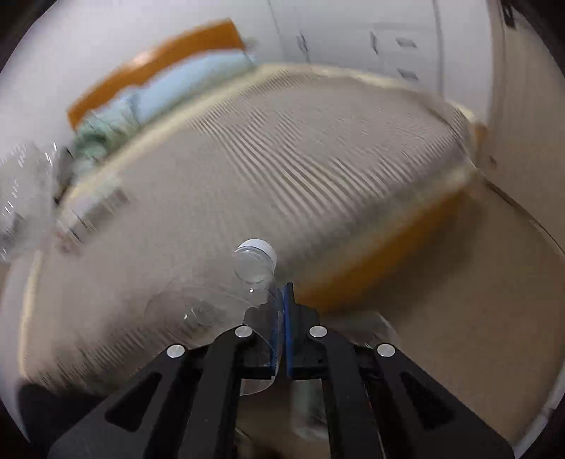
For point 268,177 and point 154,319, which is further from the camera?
point 268,177

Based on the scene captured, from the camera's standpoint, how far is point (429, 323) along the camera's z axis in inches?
19.97

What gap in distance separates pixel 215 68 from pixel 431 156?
54.07 inches

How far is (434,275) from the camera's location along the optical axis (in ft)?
1.943

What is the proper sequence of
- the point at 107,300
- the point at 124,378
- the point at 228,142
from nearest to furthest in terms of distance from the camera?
the point at 124,378
the point at 107,300
the point at 228,142

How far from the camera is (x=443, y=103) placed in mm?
375

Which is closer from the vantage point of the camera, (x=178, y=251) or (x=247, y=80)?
(x=178, y=251)

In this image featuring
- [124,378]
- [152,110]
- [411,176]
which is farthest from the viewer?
[152,110]

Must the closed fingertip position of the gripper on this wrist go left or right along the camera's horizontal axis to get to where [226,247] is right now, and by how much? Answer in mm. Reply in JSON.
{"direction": "left", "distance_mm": 69}

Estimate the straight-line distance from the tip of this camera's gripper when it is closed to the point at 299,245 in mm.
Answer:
151

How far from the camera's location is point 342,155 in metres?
0.327

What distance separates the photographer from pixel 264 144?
16.36 inches

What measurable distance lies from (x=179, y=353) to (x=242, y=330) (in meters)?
0.028

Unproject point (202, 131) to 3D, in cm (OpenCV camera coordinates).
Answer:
(-24.7, -32.4, 59.7)

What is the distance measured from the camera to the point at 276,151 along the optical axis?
0.382m

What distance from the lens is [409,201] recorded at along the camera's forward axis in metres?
0.329

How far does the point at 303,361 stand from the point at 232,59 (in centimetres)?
159.5

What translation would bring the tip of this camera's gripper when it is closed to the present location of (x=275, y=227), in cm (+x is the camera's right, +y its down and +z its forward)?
(-0.7, -4.6, 14.6)

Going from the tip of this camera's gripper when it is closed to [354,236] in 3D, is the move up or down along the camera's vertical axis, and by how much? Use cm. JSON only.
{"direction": "up", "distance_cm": 3.4}

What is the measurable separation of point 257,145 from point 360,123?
22.1cm

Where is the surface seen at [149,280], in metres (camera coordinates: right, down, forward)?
(-0.184, 0.064, 0.260)

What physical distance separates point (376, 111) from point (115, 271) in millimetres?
627

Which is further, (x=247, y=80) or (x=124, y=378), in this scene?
(x=247, y=80)

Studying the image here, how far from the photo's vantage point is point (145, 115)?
1004 millimetres

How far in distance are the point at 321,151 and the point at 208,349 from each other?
1.128 feet

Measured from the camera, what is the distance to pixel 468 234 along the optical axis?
2.071 ft

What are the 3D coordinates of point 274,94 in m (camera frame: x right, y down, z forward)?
(-0.024, -0.501, 0.662)
